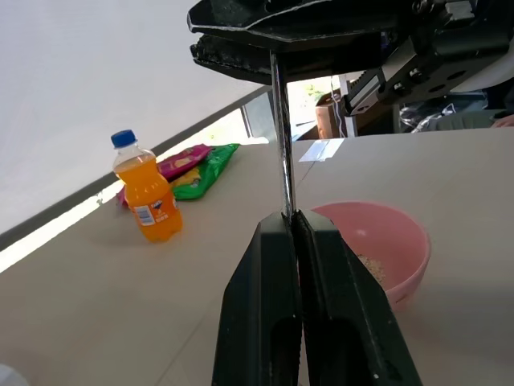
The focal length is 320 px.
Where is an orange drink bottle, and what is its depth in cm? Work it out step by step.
Position in the image: (147, 194)
Edge pixels: (118, 133), (170, 237)
Span in pixels = √((170 − 118)² + (237 − 133)²) = 116 px
Actual span ≈ 16.2 cm
Depth = focal length × actual span / span in pixels = 320 × 16.2 / 116 = 44.7 cm
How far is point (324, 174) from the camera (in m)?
0.52
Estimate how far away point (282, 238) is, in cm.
7.5
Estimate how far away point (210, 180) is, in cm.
58.5
